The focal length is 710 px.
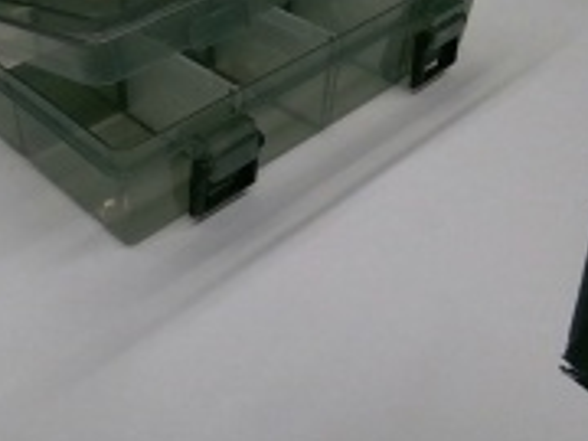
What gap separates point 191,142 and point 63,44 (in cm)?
4.8

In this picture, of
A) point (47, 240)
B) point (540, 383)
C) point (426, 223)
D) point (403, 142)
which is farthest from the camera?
point (403, 142)

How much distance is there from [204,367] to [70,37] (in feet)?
0.343

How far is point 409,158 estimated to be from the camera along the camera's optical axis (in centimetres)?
27.6

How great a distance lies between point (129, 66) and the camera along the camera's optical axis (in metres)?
0.208

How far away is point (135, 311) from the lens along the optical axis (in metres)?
0.211

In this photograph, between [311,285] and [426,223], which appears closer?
[311,285]

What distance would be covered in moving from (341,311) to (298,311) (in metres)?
0.013

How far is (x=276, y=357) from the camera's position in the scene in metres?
0.204

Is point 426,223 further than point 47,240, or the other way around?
point 426,223

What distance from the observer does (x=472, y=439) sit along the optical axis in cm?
19.2

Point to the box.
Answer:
[220, 80]

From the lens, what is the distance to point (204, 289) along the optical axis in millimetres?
220

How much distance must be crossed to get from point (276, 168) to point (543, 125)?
109 millimetres

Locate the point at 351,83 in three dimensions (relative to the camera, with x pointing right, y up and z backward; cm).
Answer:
(2.1, 5.3, -28.1)

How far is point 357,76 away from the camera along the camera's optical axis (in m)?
0.283

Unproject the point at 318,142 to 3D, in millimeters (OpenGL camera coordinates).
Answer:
(8, 30, -279)

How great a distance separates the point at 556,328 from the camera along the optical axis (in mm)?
222
